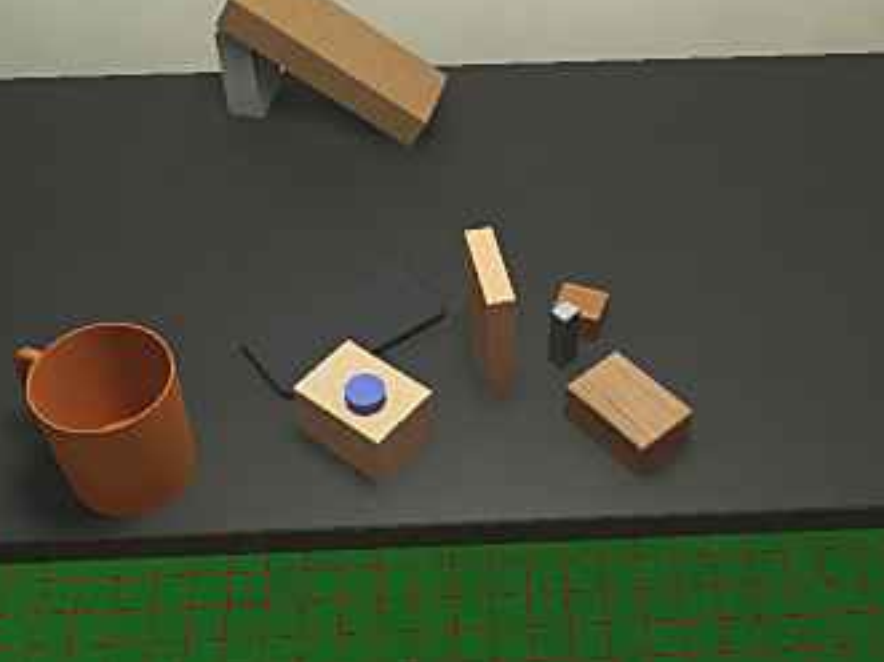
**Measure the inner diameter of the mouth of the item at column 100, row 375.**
92 mm

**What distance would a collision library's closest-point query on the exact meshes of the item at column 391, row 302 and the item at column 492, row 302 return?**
18 mm

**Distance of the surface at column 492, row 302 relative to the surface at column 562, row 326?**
78 mm

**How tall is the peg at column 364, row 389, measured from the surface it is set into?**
12 mm

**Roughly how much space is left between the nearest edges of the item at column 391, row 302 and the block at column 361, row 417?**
12 mm

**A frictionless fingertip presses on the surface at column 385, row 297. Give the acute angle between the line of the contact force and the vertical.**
0 degrees

